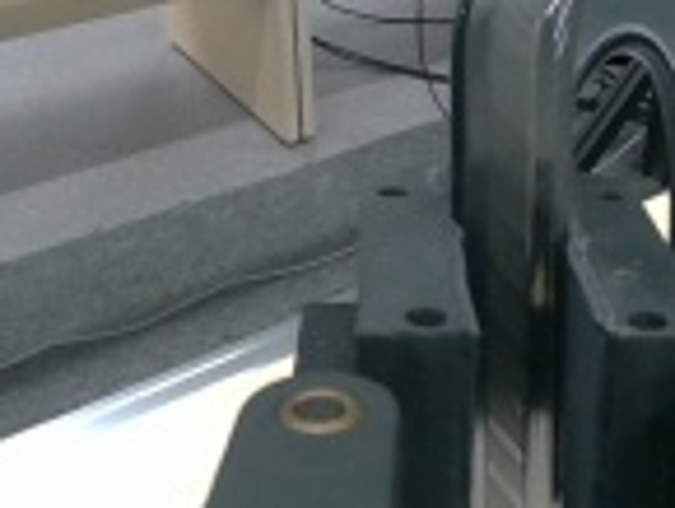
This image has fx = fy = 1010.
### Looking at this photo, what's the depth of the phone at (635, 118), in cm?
Estimated at 11.3 cm.

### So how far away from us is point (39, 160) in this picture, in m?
Looks like 1.921 m.

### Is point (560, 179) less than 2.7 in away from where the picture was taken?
No.

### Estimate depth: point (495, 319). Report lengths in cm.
Point (495, 319) sits about 9.6 cm away.

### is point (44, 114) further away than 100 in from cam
No.

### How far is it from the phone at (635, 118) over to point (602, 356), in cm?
Straight line: 4.5 cm.

